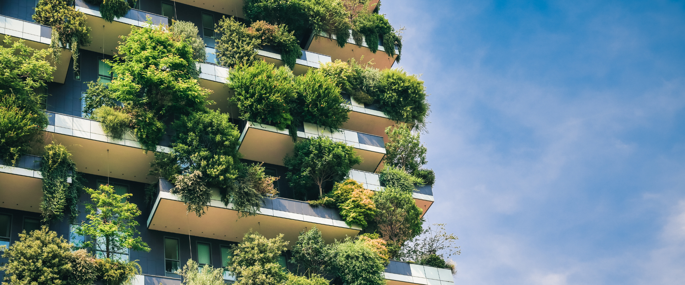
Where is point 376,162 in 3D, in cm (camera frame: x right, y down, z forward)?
(201, 117, 3594)

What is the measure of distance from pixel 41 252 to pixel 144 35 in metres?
12.0

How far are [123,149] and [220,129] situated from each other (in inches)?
172

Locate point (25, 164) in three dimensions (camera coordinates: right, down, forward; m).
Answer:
(-12.76, 0.87, 24.56)

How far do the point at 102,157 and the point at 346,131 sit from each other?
524 inches

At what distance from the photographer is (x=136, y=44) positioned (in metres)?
29.0

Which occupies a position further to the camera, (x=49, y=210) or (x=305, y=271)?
(x=305, y=271)

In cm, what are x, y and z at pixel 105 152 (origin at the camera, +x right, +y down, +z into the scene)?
(-1067, 46, 2742)

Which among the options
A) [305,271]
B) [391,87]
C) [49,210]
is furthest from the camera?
[391,87]

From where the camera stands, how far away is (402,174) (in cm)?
3400

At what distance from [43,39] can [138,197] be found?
8.83 m

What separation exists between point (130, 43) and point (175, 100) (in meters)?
3.49

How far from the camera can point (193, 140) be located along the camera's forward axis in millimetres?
27672

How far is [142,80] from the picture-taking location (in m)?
28.2

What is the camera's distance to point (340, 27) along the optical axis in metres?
39.0

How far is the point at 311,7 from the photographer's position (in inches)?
1489

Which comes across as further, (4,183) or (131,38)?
(131,38)

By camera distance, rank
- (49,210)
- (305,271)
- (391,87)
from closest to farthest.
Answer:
(49,210)
(305,271)
(391,87)

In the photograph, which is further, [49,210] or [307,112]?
[307,112]

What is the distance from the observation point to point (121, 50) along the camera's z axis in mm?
29234

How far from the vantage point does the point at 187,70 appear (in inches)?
1174

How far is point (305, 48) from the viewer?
39.6m

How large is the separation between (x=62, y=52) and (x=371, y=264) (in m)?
17.7
